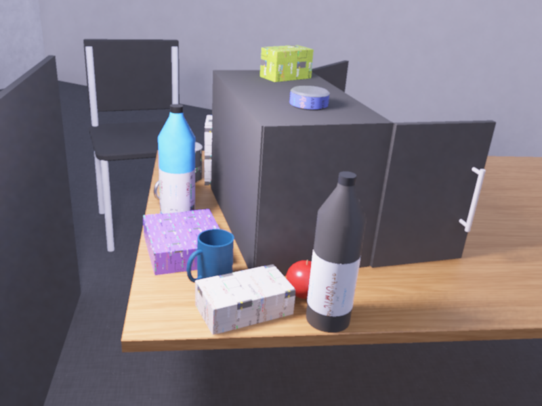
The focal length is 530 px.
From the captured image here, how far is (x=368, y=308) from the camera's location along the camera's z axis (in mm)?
1096

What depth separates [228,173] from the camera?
133.1 cm

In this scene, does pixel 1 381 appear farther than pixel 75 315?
No

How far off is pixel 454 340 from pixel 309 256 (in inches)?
13.44

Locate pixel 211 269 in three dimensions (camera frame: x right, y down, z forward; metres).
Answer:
(-0.123, 0.137, 1.089)

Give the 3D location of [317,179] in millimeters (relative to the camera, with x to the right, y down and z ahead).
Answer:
(96, -48, 1100)

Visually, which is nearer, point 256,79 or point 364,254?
point 364,254

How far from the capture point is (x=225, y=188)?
1.375 metres

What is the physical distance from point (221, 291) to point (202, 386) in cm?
78.9

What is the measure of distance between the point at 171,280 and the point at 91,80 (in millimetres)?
1555

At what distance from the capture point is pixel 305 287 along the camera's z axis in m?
1.073

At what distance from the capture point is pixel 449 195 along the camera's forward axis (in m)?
1.206

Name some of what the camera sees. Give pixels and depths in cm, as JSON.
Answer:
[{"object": "box", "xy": [175, 238], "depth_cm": 119.1}, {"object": "bottle", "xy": [177, 164], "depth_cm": 126.1}, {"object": "mug", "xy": [212, 255], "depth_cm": 107.4}]

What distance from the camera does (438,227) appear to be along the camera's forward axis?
1.238 meters

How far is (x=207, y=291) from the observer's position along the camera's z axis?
1.011 m

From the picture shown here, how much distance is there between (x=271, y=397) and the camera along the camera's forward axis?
1655 millimetres

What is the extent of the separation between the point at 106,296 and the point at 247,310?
122.7cm

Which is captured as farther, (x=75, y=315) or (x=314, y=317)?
(x=75, y=315)
